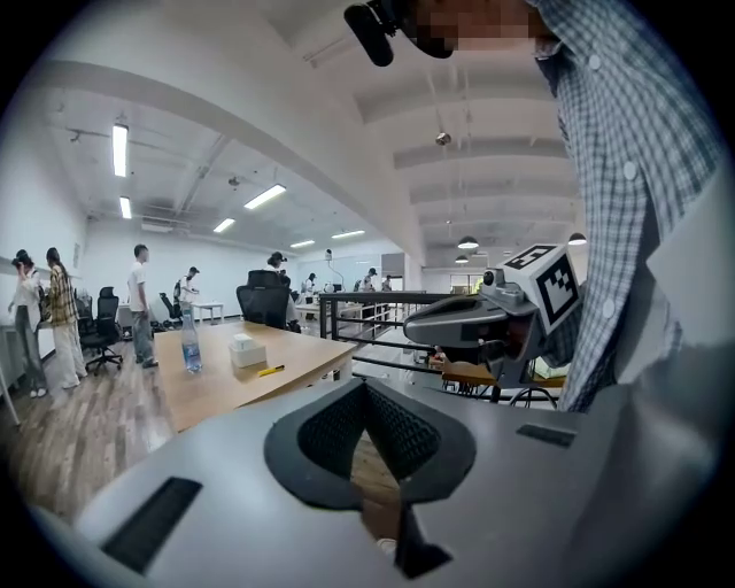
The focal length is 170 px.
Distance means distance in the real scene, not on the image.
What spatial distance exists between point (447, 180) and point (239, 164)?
461.2 centimetres

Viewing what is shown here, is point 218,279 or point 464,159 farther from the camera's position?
point 218,279

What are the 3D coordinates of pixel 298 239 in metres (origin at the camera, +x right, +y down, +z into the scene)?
(-2.636, -2.142, 6.379)

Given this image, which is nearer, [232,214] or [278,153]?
[278,153]

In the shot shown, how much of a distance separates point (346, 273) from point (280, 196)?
10.017 feet

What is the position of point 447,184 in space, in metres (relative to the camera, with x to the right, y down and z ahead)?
(2.043, -2.738, 3.659)

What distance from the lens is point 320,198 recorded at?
423.0 centimetres

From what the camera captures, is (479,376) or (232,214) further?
(232,214)

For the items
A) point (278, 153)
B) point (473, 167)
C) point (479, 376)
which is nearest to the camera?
point (479, 376)

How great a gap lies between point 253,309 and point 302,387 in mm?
1290

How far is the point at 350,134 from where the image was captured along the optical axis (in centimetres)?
171.1

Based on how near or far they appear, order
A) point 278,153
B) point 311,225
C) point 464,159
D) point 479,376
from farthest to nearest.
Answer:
point 311,225, point 464,159, point 278,153, point 479,376

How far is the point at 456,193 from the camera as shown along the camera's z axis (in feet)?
13.043

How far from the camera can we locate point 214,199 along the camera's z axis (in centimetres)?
342.4

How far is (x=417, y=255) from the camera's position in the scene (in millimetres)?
5437

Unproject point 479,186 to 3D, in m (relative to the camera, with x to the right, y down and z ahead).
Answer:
(2.944, -2.775, 3.570)

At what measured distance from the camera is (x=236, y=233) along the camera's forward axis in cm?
509.3

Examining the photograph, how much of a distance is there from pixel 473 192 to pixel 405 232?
2182 mm

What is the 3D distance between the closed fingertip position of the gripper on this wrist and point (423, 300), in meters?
1.150

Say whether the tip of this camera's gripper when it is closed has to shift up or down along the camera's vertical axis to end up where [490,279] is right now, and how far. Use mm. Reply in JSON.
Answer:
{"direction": "up", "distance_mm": 71}

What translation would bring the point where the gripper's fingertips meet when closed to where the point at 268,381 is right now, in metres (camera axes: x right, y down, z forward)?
(-0.323, 0.233, 0.375)

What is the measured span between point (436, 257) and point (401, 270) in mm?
1697

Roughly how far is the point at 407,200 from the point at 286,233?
4.612 metres

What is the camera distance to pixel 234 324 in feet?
4.150

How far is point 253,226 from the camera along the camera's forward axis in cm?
546.1

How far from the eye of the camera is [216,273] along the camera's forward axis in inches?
185.82

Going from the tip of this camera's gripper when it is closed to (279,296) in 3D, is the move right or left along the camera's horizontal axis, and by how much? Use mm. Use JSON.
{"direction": "left", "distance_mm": 815}
